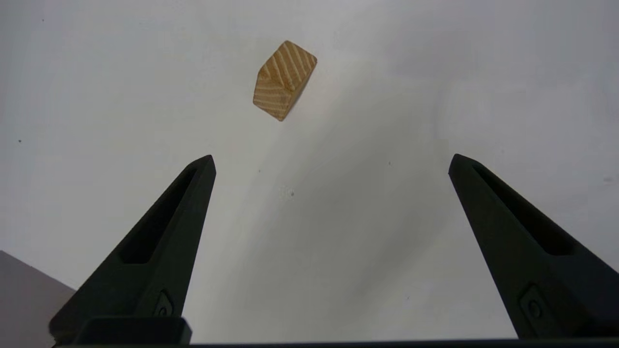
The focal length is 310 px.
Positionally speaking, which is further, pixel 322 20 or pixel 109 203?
pixel 109 203

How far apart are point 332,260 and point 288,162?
0.085 m

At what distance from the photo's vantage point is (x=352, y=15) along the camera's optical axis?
19.5 centimetres

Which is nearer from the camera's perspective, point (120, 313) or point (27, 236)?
point (120, 313)

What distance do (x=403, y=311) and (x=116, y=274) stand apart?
0.231m

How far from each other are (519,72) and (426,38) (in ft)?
0.202

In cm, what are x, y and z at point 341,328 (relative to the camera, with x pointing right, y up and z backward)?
(2.3, -12.7, -26.2)

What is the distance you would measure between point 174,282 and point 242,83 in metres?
0.164

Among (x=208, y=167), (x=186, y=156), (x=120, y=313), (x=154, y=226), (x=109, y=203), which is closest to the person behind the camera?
(x=120, y=313)

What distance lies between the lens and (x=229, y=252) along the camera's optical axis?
0.833 ft

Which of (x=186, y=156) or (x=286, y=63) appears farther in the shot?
(x=186, y=156)

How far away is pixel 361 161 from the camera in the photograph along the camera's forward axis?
0.220 m

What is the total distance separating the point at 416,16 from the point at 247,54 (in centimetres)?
11.0

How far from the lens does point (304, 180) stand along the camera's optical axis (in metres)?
0.229

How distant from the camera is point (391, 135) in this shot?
21.3 cm

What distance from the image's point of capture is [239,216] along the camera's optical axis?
0.800 feet

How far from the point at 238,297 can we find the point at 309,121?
0.529 feet

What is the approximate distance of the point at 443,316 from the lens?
247mm

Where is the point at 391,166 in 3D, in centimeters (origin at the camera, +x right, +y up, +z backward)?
(5.4, 0.8, -21.9)

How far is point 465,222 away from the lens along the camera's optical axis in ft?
0.733

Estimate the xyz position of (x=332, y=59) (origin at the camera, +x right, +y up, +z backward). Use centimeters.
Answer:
(1.2, 7.8, -20.4)

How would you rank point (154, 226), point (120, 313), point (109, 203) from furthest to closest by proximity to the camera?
point (109, 203), point (154, 226), point (120, 313)

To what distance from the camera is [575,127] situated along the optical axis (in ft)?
0.648
